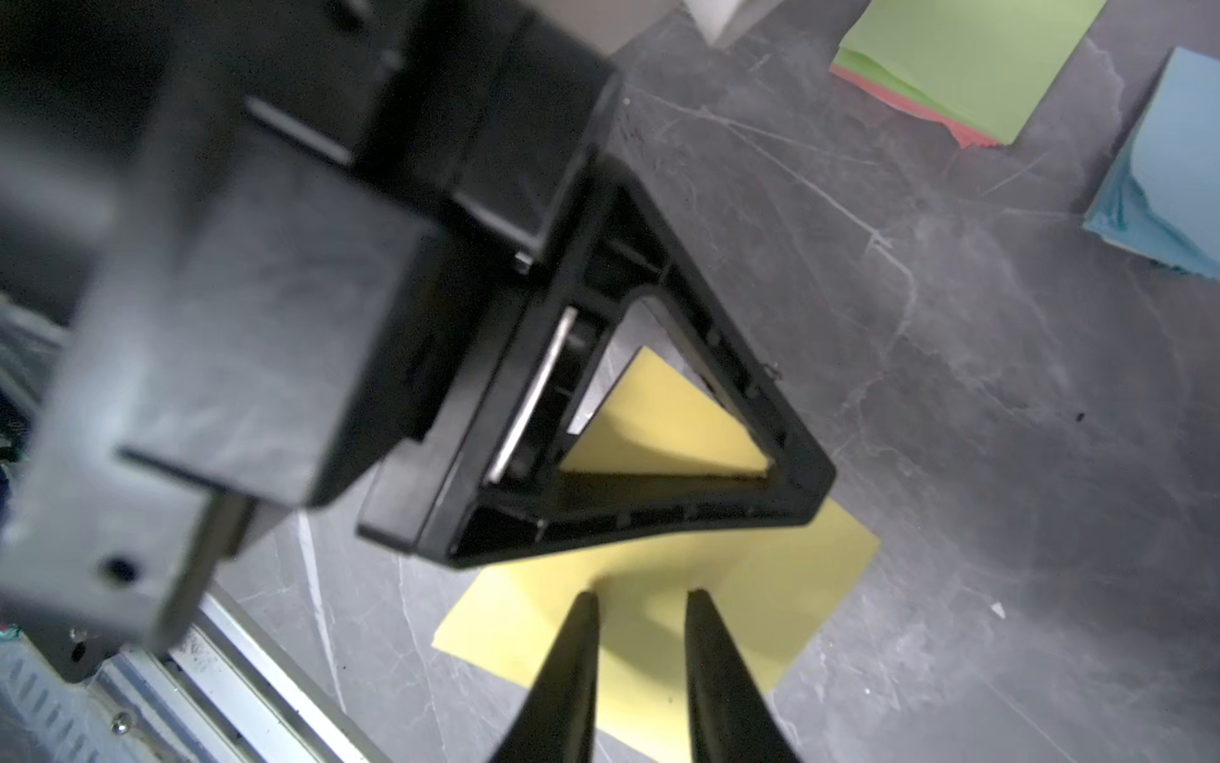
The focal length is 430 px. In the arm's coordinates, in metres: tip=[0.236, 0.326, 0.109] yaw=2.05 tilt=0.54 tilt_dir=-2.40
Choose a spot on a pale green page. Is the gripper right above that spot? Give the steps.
Pale green page: pixel (976, 56)
Spot straight below the gripper: (632, 613)
Offset right in the image ≈ 0.123 m
Offset up in the image ≈ 0.171 m
Image right, in the arm's axes = (cos(yaw), sin(yaw)) = (cos(2.05), sin(2.05)) = (-0.461, 0.887)
Image up, in the arm's axes = (-sin(yaw), cos(yaw)) = (-0.887, -0.461)
Move = offset right · image right + offset up · image up = 0.123 · (-0.461, 0.887) + 0.171 · (-0.887, -0.461) = (-0.208, 0.030) m
New position = tip + move = (0.236, 0.326) + (-0.208, 0.030) = (0.028, 0.356) m
Distance to move = √((-0.208)² + 0.030²) = 0.210 m
Lined up (within 0.02 m)? 0.210 ≥ 0.02, so no
